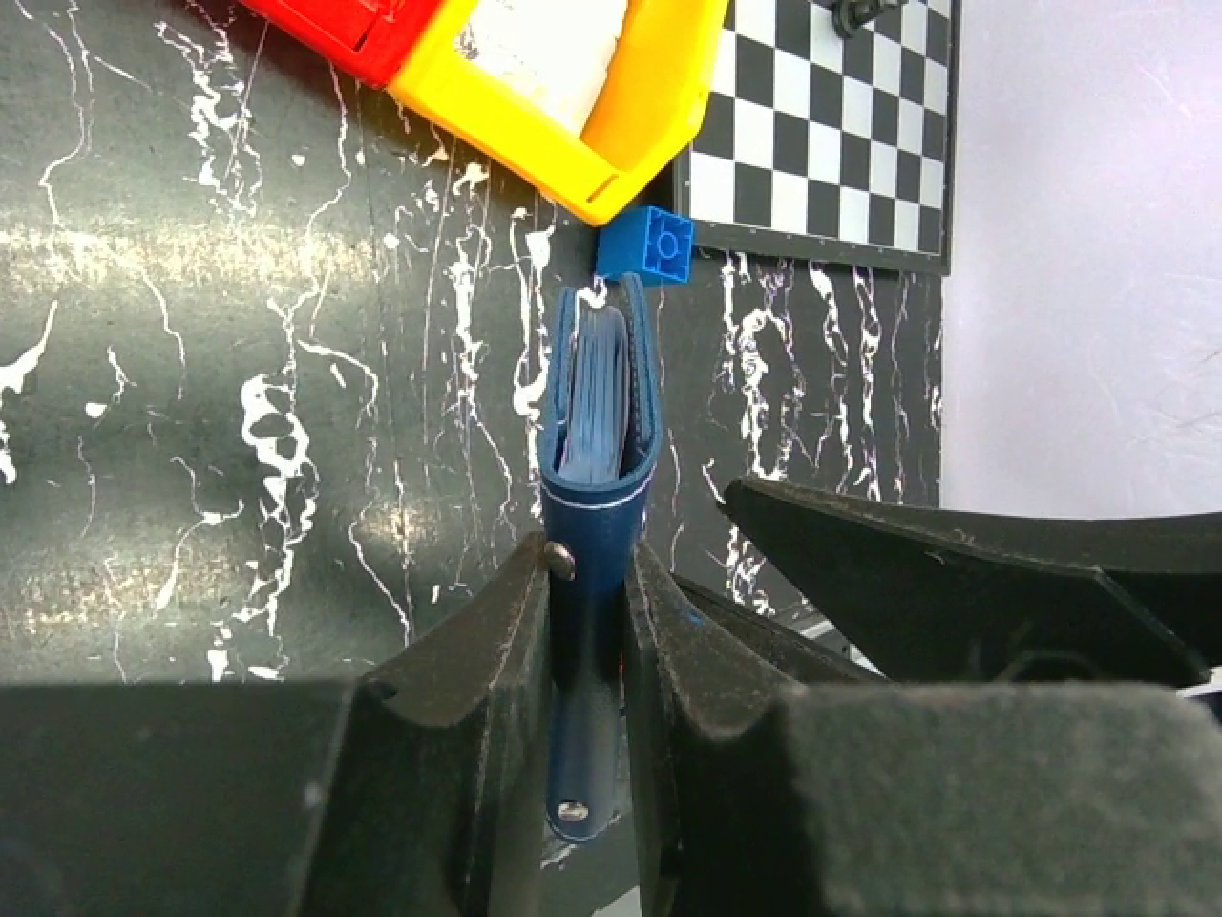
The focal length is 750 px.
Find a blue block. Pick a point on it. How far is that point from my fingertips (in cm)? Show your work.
Where the fingertips would meet: at (587, 556), depth ≈ 14.9 cm
Blue block: at (648, 245), depth ≈ 38.1 cm
Forward = object depth − fingertip depth = 38.1 − 14.9 = 23.2 cm
Right of the fingertips ≈ 2.8 cm
Down from the fingertips ≈ -13.0 cm
Distance = √(forward² + right² + down²) = √(23.2² + 2.8² + (-13.0)²) = 26.7 cm
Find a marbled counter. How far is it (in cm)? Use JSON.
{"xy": [230, 383], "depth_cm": 29.7}
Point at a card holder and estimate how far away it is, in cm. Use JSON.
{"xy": [596, 411], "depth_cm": 12.2}
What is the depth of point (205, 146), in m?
0.28
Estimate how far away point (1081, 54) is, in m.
0.55
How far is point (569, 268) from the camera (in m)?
0.40
